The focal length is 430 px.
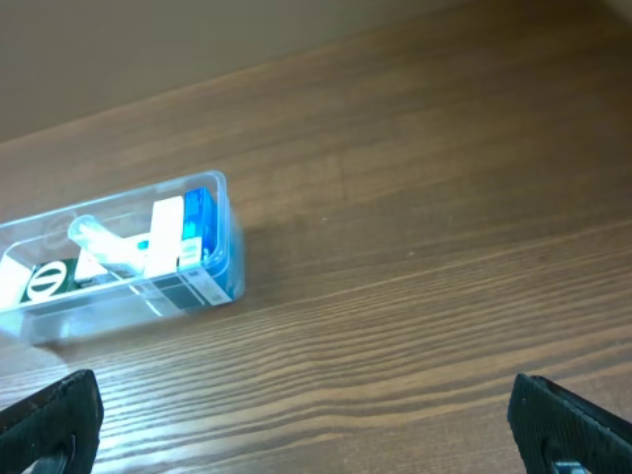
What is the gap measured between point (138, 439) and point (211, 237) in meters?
0.219

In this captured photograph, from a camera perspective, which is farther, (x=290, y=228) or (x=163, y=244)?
(x=290, y=228)

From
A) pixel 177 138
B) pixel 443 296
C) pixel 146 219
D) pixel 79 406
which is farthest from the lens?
pixel 177 138

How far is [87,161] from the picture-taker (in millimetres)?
729

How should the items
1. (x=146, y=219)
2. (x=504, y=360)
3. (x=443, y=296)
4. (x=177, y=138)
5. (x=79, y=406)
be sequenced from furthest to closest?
(x=177, y=138) → (x=146, y=219) → (x=443, y=296) → (x=504, y=360) → (x=79, y=406)

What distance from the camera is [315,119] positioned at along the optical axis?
663 millimetres

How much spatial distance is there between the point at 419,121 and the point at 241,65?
36.8cm

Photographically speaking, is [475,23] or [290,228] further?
[475,23]

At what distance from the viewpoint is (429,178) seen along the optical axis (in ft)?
1.800

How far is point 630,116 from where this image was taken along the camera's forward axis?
21.19 inches

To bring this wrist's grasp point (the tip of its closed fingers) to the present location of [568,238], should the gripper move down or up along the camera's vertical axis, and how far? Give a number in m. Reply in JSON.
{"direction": "up", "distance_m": 0.032}

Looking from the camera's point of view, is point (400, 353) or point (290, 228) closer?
point (400, 353)

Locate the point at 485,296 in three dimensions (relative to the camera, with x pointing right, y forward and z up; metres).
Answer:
(0.176, 0.442, -0.062)

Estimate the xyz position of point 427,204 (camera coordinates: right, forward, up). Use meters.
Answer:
(0.137, 0.525, 0.040)

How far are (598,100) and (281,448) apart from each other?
0.583m

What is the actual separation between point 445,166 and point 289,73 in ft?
1.155

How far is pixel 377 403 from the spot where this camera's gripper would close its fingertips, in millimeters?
339

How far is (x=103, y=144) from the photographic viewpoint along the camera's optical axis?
2.449 ft

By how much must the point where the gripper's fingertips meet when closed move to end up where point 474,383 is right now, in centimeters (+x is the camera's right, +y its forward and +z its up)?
(14.8, 30.2, -10.2)

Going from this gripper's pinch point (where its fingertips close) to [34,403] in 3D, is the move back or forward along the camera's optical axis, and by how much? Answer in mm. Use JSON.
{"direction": "back", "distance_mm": 21}

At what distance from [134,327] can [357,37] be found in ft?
1.999

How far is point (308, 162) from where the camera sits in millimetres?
612

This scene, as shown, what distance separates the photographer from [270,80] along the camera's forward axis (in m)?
0.749

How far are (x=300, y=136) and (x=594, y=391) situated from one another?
48.0 centimetres

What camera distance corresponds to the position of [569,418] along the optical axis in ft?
0.247

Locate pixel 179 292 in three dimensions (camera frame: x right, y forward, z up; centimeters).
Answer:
(-14.9, 46.7, -6.1)

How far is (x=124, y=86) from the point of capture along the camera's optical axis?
778mm
